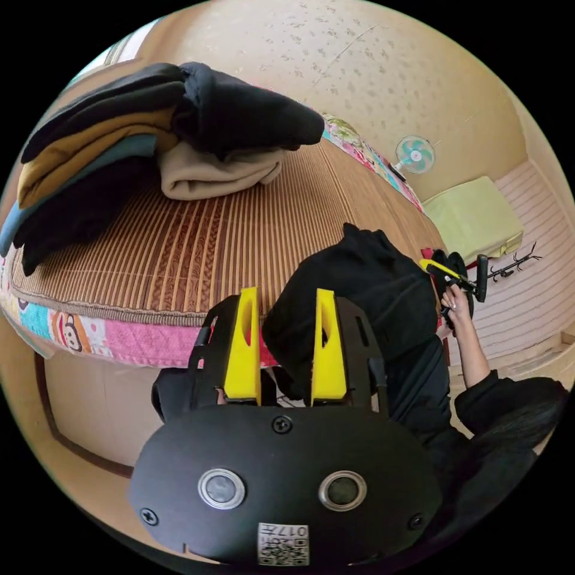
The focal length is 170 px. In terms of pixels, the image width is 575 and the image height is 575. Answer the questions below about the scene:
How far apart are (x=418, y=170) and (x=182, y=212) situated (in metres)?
2.234

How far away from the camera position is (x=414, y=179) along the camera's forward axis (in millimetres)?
1666

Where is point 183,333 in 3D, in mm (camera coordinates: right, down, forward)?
(-142, 54, 194)

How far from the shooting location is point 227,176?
25.0 cm

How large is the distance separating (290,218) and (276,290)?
16.9 centimetres

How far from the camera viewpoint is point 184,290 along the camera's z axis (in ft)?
0.671

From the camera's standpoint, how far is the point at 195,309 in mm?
204

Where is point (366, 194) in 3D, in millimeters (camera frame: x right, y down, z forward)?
(338, -429, 625)

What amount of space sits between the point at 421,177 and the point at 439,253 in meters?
2.002

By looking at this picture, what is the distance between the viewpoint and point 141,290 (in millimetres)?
176

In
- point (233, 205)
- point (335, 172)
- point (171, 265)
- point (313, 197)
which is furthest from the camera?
point (335, 172)

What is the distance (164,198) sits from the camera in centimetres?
22.9

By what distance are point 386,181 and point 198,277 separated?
140.7cm

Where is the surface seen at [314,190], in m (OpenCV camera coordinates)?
(0.068, -0.288, 0.423)

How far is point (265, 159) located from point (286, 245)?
0.617ft

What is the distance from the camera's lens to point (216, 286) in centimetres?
22.7

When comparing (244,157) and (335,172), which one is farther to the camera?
(335,172)

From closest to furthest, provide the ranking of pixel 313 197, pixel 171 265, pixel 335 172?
pixel 171 265
pixel 313 197
pixel 335 172

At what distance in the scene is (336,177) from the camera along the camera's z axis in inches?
21.13

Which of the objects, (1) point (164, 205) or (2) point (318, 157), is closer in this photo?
(1) point (164, 205)

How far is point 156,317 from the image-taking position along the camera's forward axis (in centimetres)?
17.8

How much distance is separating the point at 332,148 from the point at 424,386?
1.205m

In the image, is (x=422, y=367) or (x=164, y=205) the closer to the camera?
(x=164, y=205)
